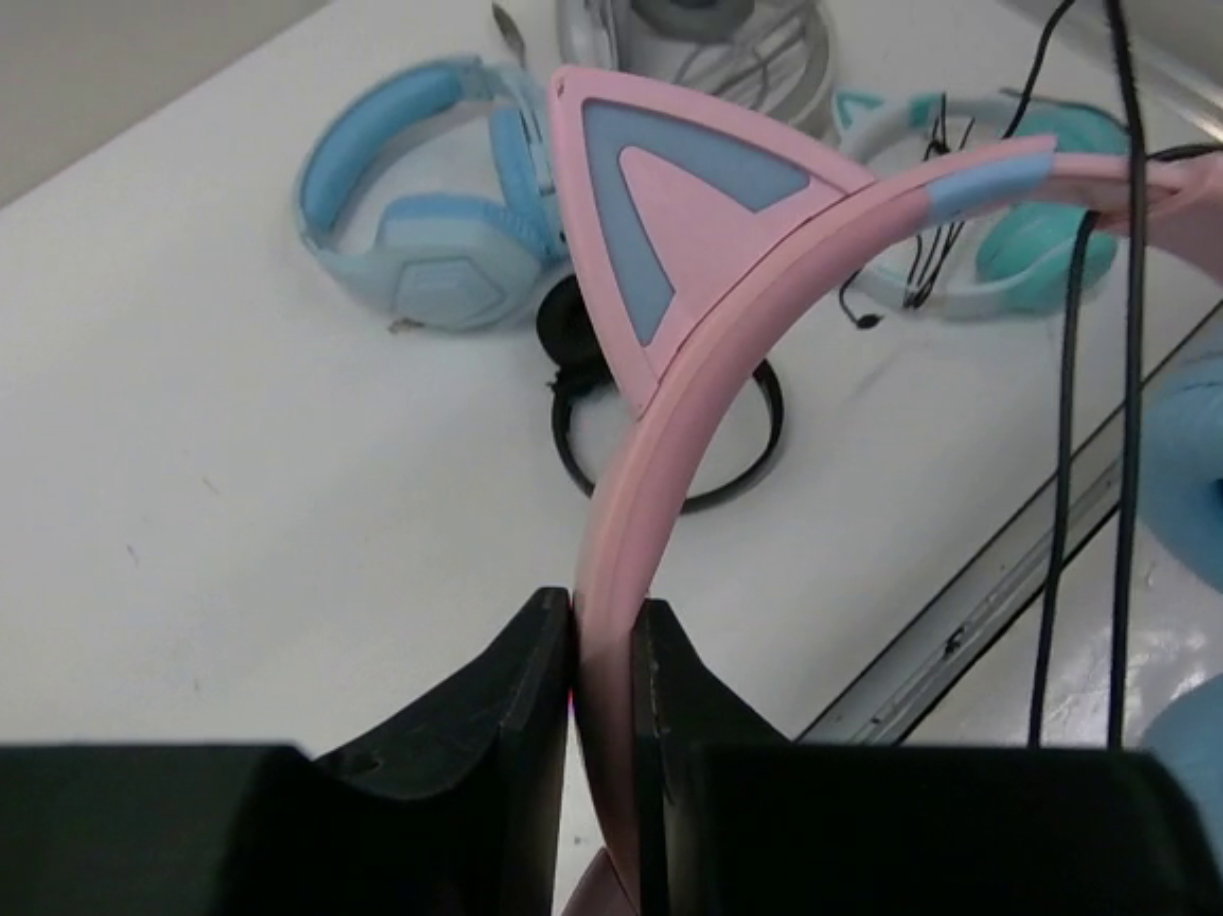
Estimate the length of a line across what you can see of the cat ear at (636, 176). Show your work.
Actual span ≈ 3.8 cm
Endpoints: (551, 91), (739, 279)
Apparent span = √((739 − 551)² + (279 − 91)²) = 266 px
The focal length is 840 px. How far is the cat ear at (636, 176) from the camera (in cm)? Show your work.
Distance from the camera = focal length × actual span / apparent span = 840 × 3.8 / 266 = 12.0 cm
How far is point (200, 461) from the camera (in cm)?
55.9
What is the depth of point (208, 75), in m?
0.681
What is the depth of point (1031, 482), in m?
0.539
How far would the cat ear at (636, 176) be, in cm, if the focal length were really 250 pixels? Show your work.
Distance from the camera = focal length × actual span / apparent span = 250 × 3.8 / 266 = 3.6 cm
